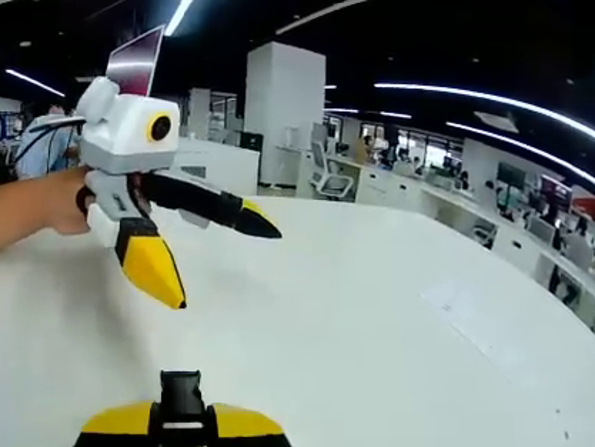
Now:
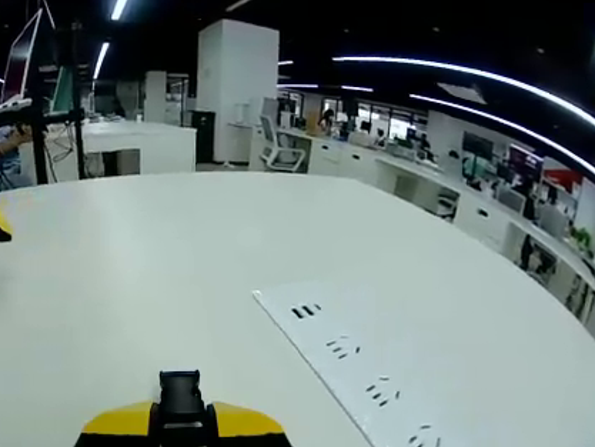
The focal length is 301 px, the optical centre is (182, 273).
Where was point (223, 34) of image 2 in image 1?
[272, 57]
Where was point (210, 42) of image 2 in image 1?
[259, 63]
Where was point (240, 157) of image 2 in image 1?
[287, 180]
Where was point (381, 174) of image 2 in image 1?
[425, 205]
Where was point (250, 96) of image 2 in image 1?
[299, 120]
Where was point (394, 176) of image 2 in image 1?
[437, 207]
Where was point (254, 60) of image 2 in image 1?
[302, 84]
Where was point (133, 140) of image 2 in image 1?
[200, 158]
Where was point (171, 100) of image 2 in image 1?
[214, 119]
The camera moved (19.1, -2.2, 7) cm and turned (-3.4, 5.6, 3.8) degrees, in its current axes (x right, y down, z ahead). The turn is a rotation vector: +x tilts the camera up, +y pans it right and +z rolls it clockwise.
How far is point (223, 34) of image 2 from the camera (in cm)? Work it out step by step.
Match in image 1: (272, 57)
Lens distortion: too large to triangulate
Depth ≈ 339.9 cm
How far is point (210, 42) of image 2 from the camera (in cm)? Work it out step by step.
Match in image 1: (259, 63)
Lens distortion: too large to triangulate
Depth ≈ 373.8 cm
